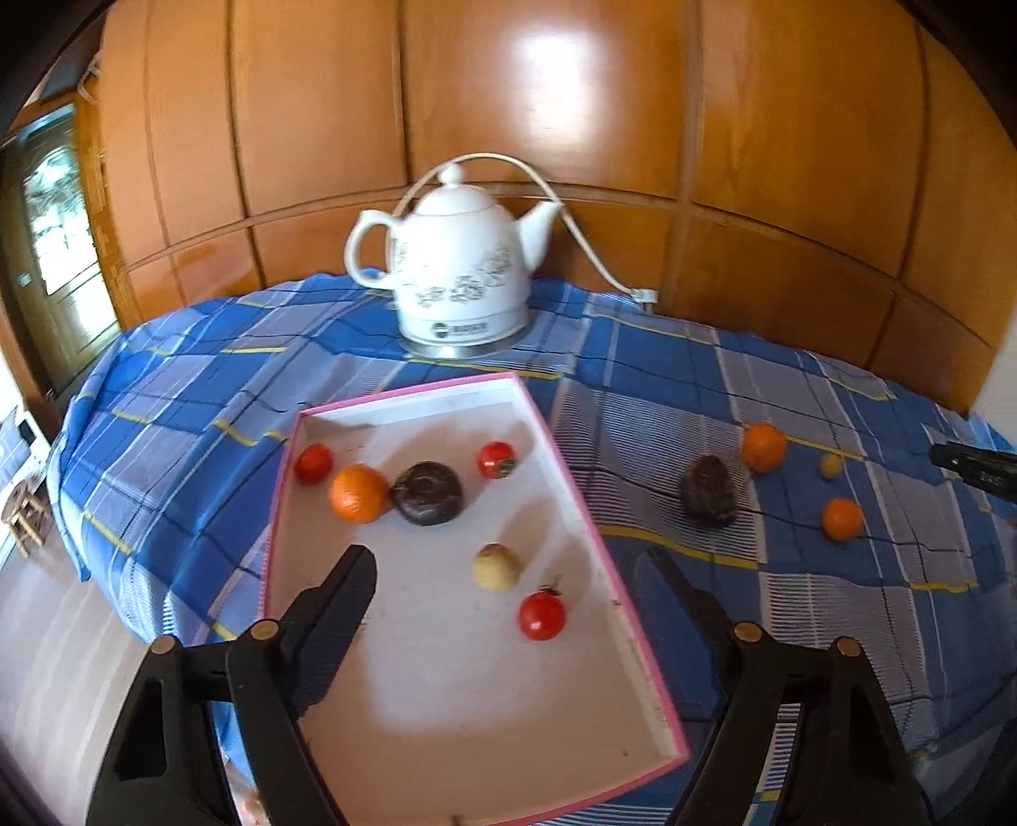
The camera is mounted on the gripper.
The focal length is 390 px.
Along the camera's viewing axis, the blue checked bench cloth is 0.245m out.
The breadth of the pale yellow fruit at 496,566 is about 0.026m.
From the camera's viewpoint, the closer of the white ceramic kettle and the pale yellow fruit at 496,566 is the pale yellow fruit.
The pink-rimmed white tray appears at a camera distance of 0.156m.
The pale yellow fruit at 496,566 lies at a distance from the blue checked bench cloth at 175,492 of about 0.284m.
